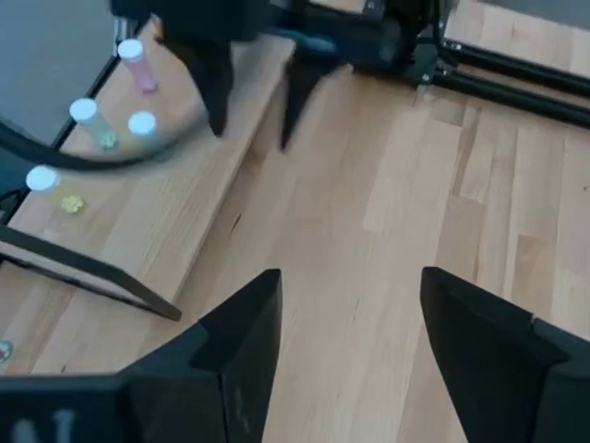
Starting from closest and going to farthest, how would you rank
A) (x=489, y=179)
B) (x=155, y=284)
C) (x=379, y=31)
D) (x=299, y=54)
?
(x=379, y=31) < (x=299, y=54) < (x=155, y=284) < (x=489, y=179)

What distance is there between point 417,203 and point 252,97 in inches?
9.65

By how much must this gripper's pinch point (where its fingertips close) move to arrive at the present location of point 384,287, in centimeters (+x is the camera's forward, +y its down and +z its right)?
(34.6, 5.7, 8.6)

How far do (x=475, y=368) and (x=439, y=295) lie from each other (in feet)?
0.066

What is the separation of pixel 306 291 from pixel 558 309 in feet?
0.963

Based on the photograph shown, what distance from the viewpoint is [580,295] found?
17.64 inches

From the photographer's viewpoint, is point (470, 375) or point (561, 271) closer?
point (470, 375)

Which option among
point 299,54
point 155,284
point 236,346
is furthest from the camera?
point 155,284

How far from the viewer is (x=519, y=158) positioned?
51.9cm

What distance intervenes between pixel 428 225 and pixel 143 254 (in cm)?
32.8

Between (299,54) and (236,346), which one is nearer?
(236,346)

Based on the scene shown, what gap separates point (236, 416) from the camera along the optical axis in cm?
6.4

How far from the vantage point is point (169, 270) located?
418 mm

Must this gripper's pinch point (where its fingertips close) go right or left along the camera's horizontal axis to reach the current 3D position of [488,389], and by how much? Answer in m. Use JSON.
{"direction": "right", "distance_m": 0.020}

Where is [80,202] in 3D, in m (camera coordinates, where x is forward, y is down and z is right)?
(0.441, -0.021, -0.230)

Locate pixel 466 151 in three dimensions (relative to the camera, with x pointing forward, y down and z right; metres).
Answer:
(0.523, -0.094, 0.231)

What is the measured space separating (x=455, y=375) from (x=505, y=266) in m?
0.433

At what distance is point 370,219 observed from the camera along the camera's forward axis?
48.7 centimetres

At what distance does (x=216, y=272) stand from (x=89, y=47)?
1553 millimetres

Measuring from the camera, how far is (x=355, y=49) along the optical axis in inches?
8.82

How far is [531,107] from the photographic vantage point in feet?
1.770

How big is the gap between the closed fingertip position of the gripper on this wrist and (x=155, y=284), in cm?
34.5

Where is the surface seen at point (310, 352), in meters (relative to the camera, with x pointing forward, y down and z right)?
(0.429, 0.141, 0.017)

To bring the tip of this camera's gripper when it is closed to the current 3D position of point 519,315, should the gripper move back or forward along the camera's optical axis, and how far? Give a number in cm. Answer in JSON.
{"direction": "back", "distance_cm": 3.3}

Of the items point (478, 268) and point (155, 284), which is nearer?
point (155, 284)

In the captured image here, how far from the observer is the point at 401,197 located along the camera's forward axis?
49.7 centimetres

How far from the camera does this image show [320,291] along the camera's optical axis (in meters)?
0.454
